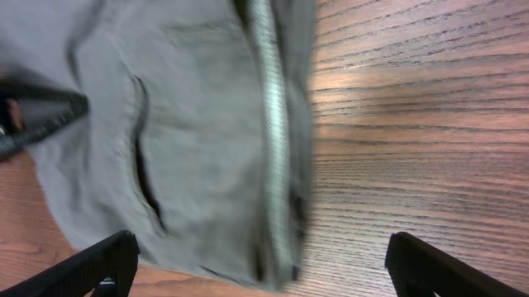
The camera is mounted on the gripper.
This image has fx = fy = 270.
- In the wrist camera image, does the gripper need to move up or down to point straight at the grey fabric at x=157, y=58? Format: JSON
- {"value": "up"}
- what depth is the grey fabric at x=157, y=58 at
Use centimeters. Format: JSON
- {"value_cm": 21.3}
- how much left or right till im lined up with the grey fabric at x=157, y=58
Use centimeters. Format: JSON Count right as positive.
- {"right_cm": -8.5}
